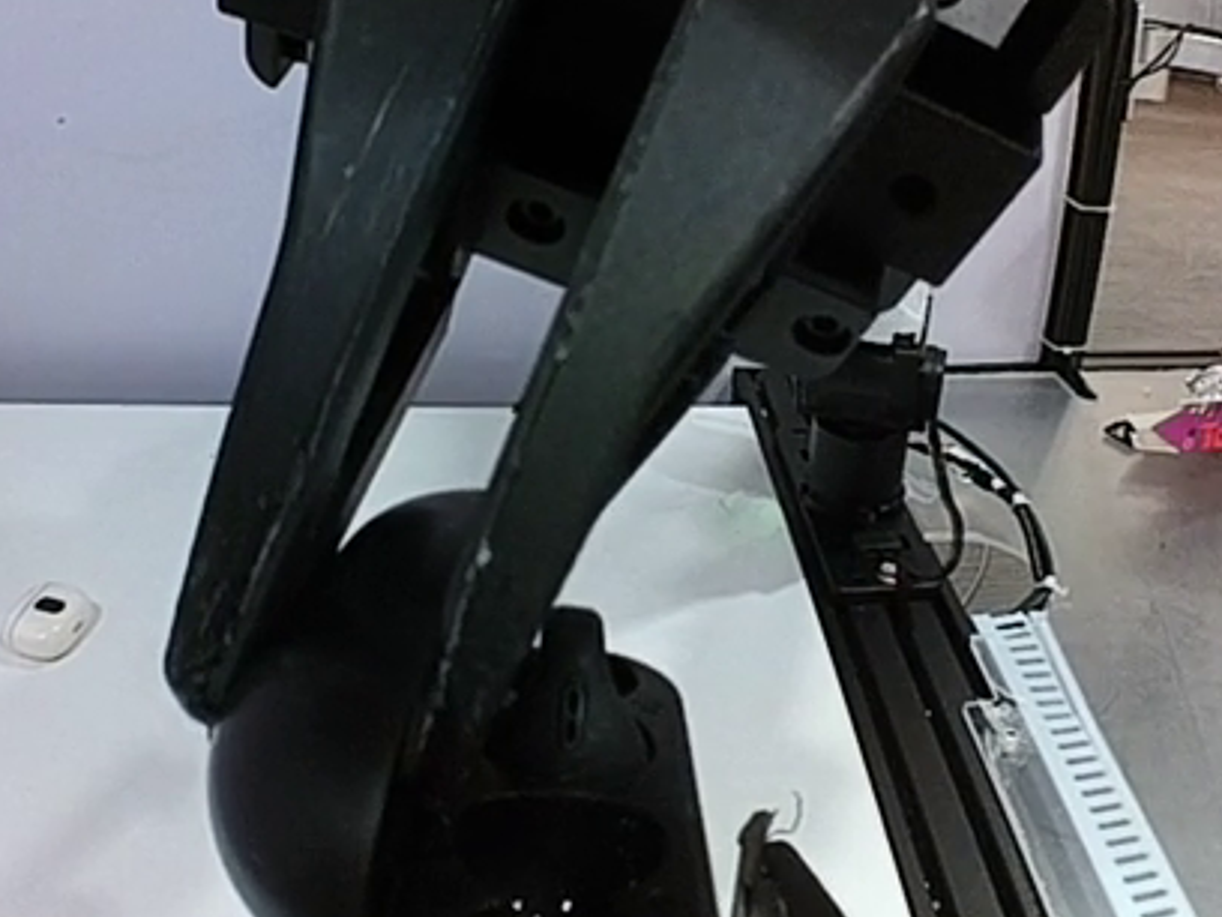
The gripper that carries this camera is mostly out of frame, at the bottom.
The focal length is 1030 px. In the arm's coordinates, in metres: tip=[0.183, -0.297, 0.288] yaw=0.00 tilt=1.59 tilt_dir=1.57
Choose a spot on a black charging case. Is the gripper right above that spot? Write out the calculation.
Black charging case: pixel (555, 891)
Spot straight below the gripper: (575, 887)
Error right in the picture ≈ 0.000 m
Error up in the picture ≈ -0.016 m
Picture right, in the arm's axes = (cos(yaw), sin(yaw)) = (cos(0.00), sin(0.00)) = (1.000, 0.000)
Picture up, in the arm's axes = (-sin(yaw), cos(yaw)) = (0.000, 1.000)
Move = error right * picture right + error up * picture up = 0.000 * (1.000, 0.000) + (-0.016) * (0.000, 1.000) = (0.000, -0.016) m
Goal = tip + move = (0.183, -0.297) + (0.000, -0.016) = (0.183, -0.313) m
Length of the move = sqrt(0.000^2 + (-0.016)^2) = 0.016 m
Lined up (within 0.02 m)? 0.016 < 0.02, so yes
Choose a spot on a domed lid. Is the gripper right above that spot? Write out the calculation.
Domed lid: pixel (298, 804)
Spot straight below the gripper: (575, 887)
Error right in the picture ≈ -0.017 m
Error up in the picture ≈ -0.018 m (measured parallel to the ground, though from here the point appears above the landing spot)
Picture right, in the arm's axes = (cos(yaw), sin(yaw)) = (cos(0.00), sin(0.00)) = (1.000, 0.000)
Picture up, in the arm's axes = (-sin(yaw), cos(yaw)) = (0.000, 1.000)
Move = error right * picture right + error up * picture up = -0.017 * (1.000, 0.000) + (-0.018) * (0.000, 1.000) = (-0.017, -0.018) m
Goal = tip + move = (0.183, -0.297) + (-0.017, -0.018) = (0.166, -0.315) m
Length of the move = sqrt((-0.017)^2 + (-0.018)^2) = 0.025 m
Lined up (within 0.02 m)? 0.025 >= 0.02, so no
